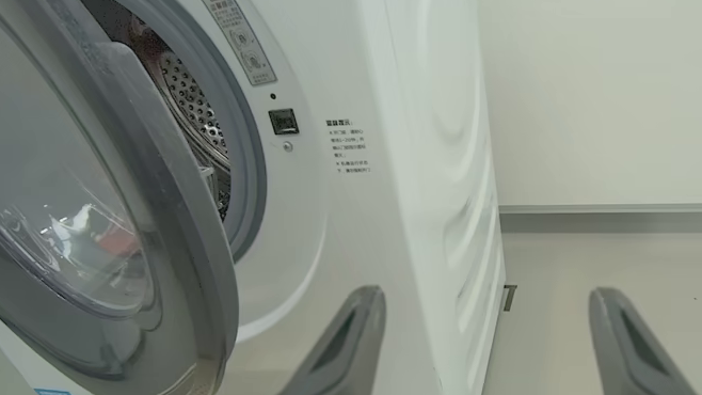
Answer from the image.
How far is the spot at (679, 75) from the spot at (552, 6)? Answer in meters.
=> Approximately 0.242 meters.
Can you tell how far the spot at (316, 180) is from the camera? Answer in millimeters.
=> Approximately 475 millimeters.
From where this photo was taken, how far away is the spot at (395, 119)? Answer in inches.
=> 17.1 inches, roughly.
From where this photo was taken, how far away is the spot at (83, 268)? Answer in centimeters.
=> Roughly 62.5 centimeters.
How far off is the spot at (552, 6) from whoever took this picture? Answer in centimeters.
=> That's 87.2 centimeters.
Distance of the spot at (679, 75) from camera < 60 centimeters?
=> no
